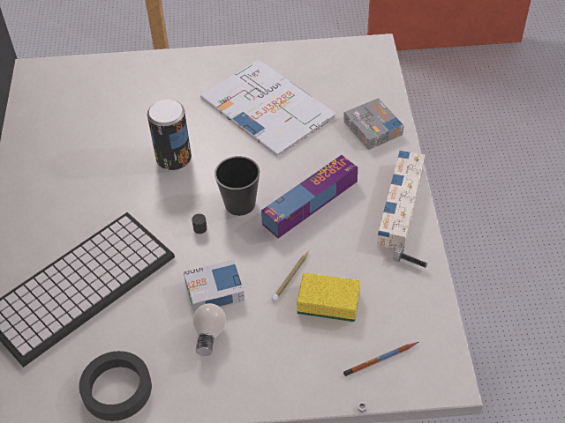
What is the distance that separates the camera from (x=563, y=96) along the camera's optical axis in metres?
2.61

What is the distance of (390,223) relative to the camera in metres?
1.47

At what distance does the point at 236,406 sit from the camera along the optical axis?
1.30 meters

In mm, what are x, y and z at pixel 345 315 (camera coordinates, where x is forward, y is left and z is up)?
(1382, -99, -163)

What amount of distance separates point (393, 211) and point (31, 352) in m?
0.63

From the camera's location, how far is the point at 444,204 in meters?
2.35

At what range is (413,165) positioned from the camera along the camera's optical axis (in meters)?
1.56

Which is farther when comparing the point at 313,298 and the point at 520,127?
the point at 520,127

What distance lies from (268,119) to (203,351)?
52.9 centimetres

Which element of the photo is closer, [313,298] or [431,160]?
[313,298]

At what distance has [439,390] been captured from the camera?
4.304 ft

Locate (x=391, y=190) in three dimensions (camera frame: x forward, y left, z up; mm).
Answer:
(1519, -188, 36)

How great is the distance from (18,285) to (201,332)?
1.111ft

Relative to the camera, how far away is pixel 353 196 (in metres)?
1.56

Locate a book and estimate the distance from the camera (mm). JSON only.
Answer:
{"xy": [268, 107], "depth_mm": 1702}

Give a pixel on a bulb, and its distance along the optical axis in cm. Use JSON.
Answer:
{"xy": [207, 327], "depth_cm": 134.4}

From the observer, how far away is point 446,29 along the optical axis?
2.71m

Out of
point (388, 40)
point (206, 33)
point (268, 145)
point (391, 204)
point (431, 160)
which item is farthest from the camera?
point (206, 33)

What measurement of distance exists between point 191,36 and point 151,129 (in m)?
1.36
